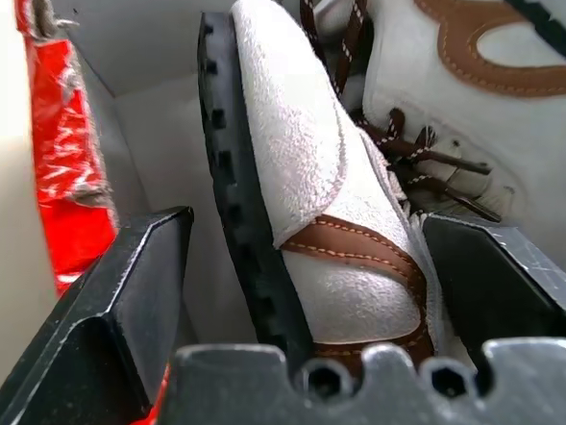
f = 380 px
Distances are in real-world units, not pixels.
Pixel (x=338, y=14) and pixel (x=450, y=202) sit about 8.1 centimeters from each other.
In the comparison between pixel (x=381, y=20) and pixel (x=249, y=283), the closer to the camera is pixel (x=249, y=283).
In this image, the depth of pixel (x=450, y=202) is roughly 12.2 centimeters.
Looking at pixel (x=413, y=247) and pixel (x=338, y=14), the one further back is pixel (x=338, y=14).
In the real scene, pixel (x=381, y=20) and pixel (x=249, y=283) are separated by 10.2 centimeters, point to point.
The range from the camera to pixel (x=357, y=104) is 14.6 centimeters.
